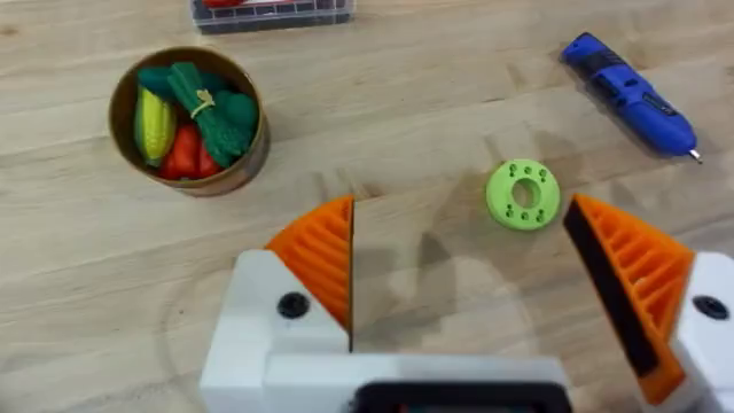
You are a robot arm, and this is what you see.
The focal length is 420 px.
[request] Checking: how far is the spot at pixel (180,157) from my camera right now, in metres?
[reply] Its depth is about 0.411 metres.
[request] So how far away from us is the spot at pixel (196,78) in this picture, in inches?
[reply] I'd say 15.7 inches.
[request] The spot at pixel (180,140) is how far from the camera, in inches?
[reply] I'd say 16.3 inches.
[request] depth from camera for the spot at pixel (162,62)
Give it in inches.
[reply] That's 15.7 inches.
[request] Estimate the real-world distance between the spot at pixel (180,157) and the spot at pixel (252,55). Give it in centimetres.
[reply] Looks like 16.0 centimetres.
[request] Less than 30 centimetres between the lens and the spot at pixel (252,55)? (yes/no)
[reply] no
